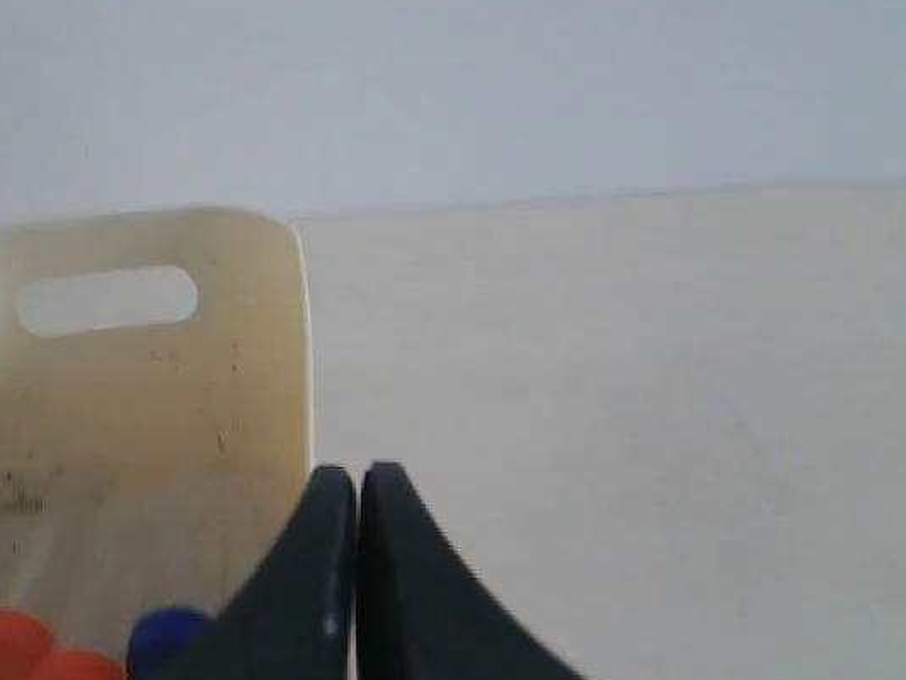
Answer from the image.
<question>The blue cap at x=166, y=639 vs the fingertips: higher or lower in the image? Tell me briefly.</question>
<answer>The blue cap at x=166, y=639 is lower in the image.</answer>
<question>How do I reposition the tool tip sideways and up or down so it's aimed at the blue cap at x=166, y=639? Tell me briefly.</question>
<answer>6.8 cm to the left and 14.5 cm down.</answer>
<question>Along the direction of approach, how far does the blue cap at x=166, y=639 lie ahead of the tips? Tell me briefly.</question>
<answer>13.8 cm more.</answer>
